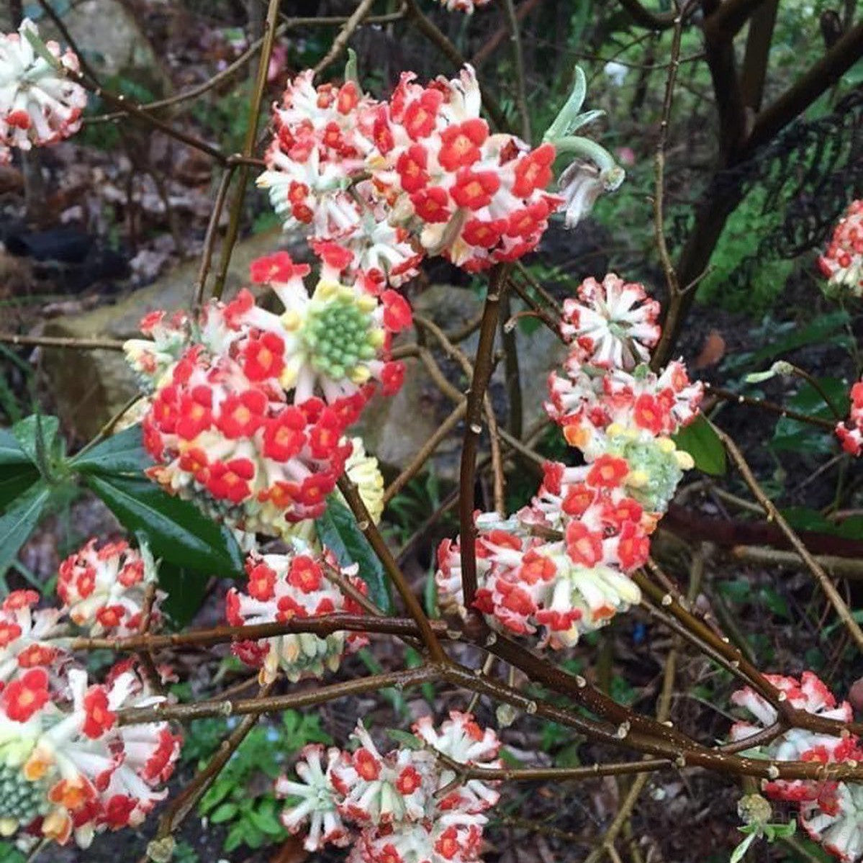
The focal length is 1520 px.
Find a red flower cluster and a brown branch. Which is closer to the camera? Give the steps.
Red flower cluster: at (407, 176), depth ≈ 60.6 cm
Brown branch: at (259, 632), depth ≈ 67.5 cm
Depths: 60.6 < 67.5
Closer: red flower cluster
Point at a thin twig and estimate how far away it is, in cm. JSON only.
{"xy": [476, 427], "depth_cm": 64.7}
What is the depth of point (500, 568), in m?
0.686
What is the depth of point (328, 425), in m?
0.595
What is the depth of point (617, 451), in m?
0.688
